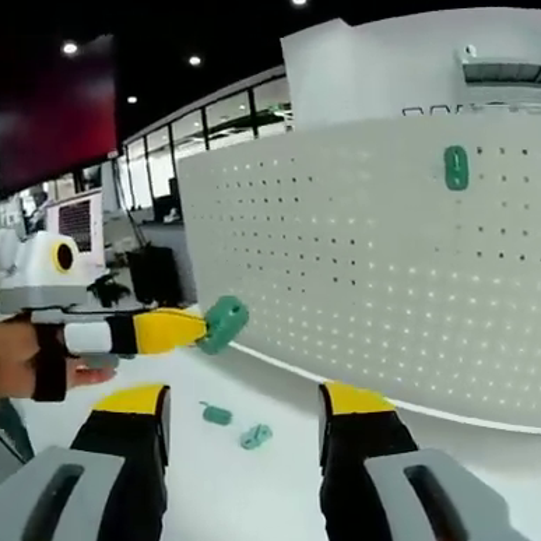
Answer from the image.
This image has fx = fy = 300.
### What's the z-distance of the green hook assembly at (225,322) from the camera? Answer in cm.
19.2cm from the camera.

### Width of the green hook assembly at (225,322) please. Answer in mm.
The green hook assembly at (225,322): about 27mm.

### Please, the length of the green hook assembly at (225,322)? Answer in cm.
Around 4.1cm, longest side.

